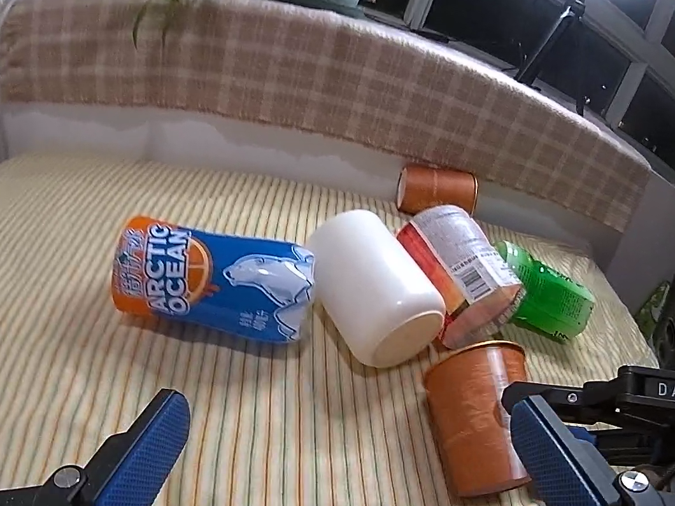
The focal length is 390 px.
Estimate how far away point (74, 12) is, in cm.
26.0
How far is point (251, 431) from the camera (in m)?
0.212
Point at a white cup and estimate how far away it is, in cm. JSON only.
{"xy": [384, 306], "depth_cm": 23.8}
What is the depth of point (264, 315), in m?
0.227
